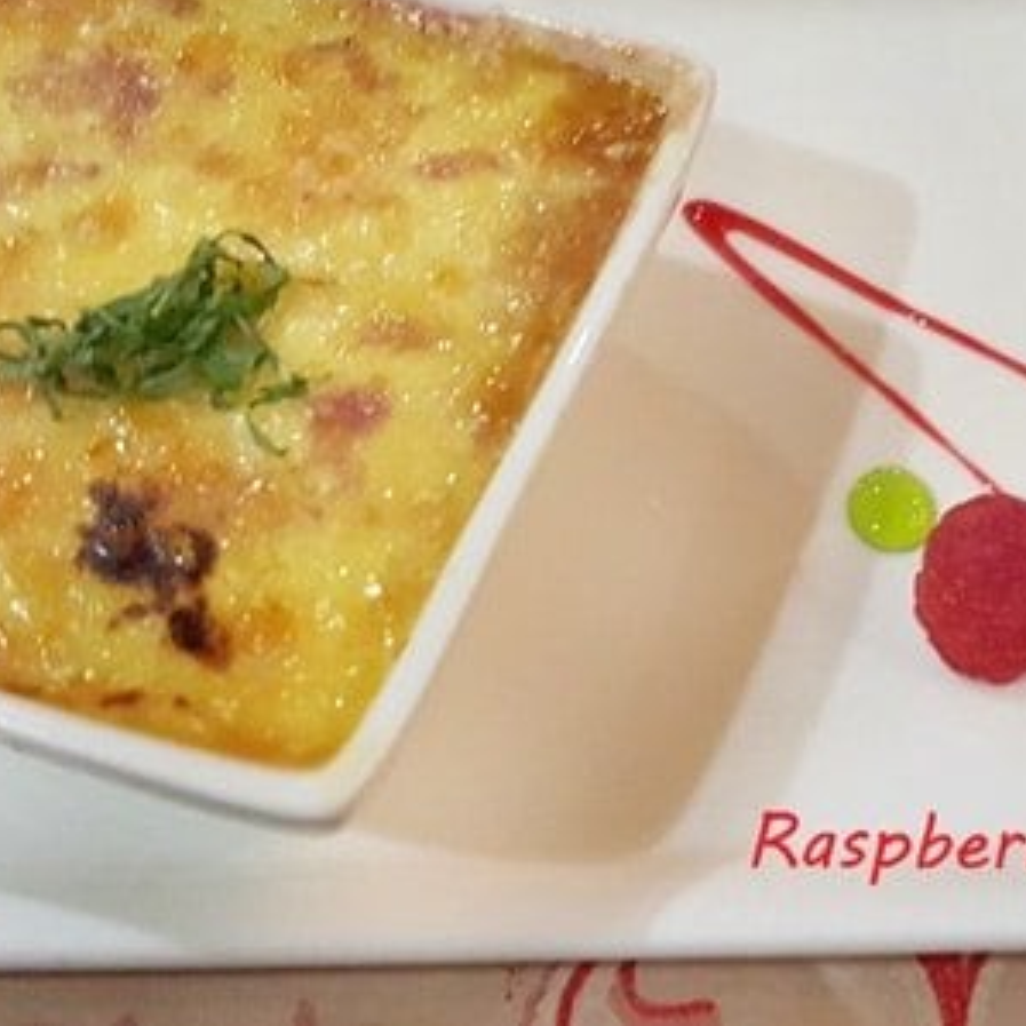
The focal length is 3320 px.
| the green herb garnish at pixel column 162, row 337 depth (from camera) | 13.7 in |
